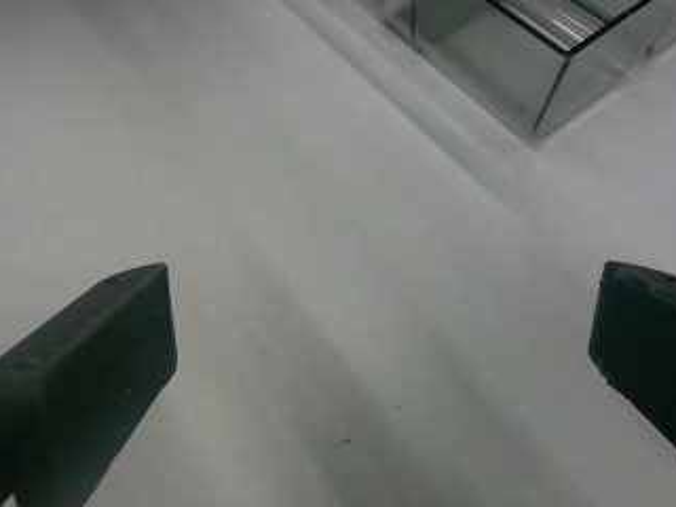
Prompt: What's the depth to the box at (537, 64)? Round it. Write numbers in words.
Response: Five inches

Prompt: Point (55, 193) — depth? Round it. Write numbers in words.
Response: Seven inches

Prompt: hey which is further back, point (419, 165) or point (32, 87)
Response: Point (32, 87)

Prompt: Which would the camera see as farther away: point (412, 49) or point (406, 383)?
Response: Point (412, 49)

